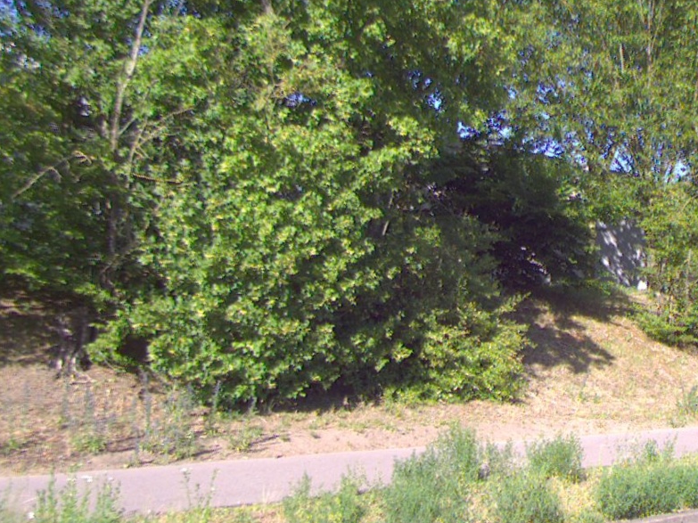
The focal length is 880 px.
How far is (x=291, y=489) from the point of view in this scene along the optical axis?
6.72 metres

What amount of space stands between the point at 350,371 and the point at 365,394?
0.50m

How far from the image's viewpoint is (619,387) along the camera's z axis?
1456cm

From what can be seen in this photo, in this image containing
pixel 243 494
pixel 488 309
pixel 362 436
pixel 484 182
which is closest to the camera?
pixel 243 494

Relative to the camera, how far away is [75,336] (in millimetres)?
11024

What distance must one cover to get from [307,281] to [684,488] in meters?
5.04

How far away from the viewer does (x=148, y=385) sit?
10977 millimetres

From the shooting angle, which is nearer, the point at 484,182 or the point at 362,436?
the point at 362,436

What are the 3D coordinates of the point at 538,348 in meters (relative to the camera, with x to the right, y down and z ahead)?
(3.36, 1.46, 15.33)

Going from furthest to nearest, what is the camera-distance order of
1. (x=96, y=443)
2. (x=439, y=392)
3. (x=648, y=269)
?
(x=648, y=269)
(x=439, y=392)
(x=96, y=443)

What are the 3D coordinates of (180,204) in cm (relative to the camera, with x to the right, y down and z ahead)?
(-180, -58, 1042)

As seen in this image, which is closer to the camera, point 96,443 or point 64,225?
point 96,443

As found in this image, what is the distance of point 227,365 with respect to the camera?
10.4 m

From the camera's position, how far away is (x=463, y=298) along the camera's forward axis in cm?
1314

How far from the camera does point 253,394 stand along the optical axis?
10.7 metres

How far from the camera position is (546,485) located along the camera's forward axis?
7.40m

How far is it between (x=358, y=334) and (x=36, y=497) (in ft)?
15.8

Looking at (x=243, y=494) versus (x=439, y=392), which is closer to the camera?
(x=243, y=494)

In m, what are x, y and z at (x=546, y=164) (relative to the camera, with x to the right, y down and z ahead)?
(3.99, -1.90, 17.65)

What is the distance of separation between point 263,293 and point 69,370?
2.44m

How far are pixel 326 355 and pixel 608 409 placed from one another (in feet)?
15.8

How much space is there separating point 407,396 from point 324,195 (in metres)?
2.94

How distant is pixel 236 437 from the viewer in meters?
9.92
